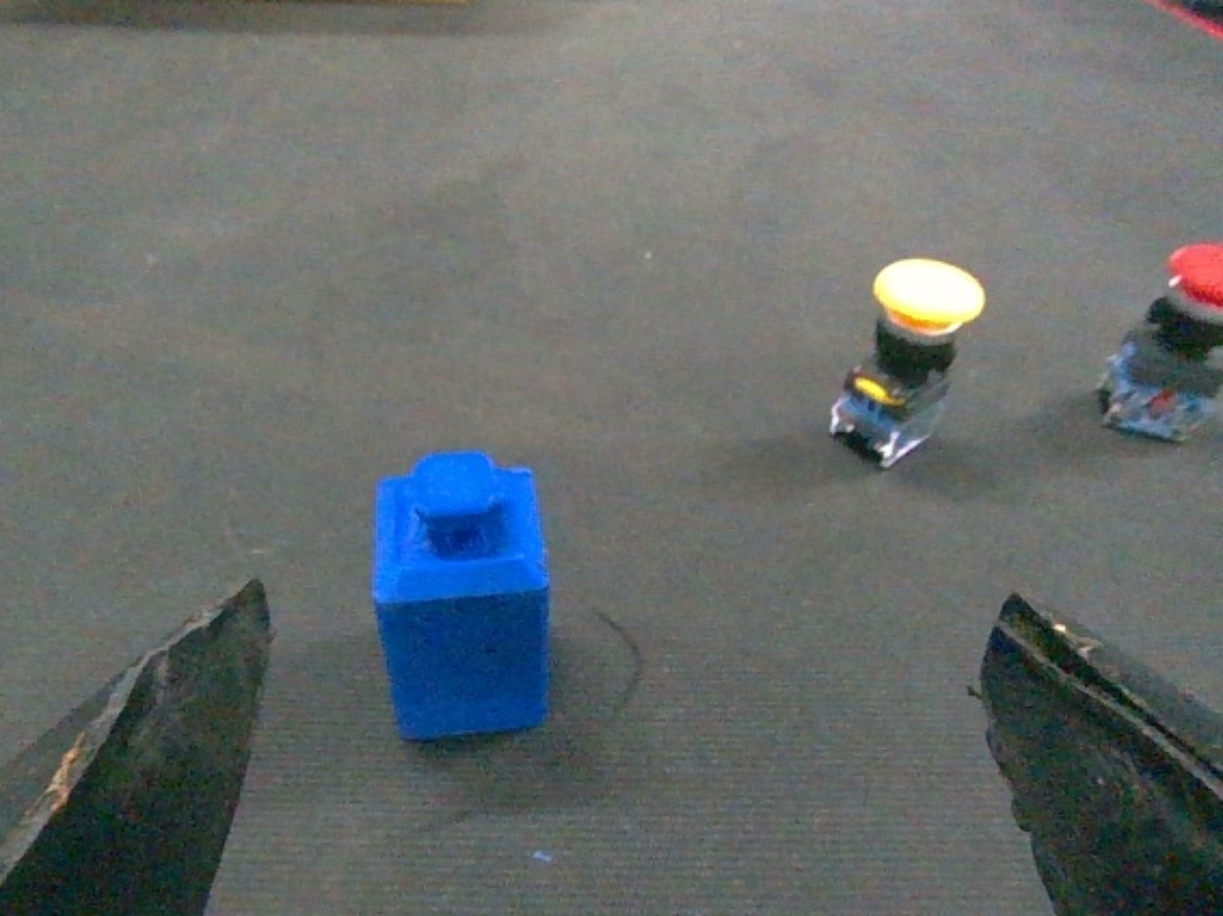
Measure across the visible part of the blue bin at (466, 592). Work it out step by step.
Real span ≈ 4.5 cm
Opposite edges: (374, 602), (548, 584)
Span in the image = √((548 − 374)² + (602 − 584)²) = 175 px
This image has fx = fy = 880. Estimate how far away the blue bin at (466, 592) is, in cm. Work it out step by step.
Depth = focal length × real span ÷ span in the image = 880 × 4.5 ÷ 175 = 22.6 cm
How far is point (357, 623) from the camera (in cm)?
30.0
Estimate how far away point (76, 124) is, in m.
0.65
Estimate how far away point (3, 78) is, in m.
0.72
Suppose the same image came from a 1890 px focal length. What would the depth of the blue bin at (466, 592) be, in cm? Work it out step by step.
Depth = focal length × real span ÷ span in the image = 1890 × 4.5 ÷ 175 = 48.6 cm
